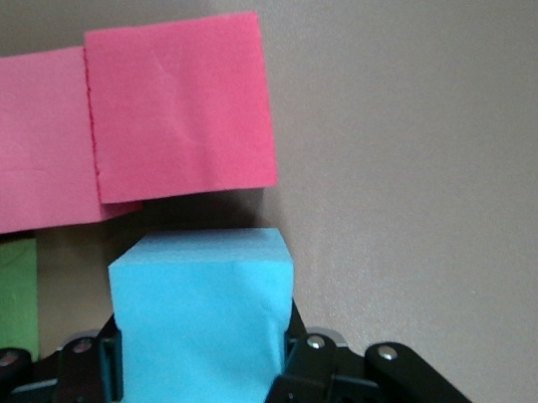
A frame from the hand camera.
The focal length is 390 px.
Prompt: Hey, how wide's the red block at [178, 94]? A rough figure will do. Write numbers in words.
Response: fifty-nine millimetres

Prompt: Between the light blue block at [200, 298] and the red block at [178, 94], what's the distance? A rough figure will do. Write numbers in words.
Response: sixty-six millimetres

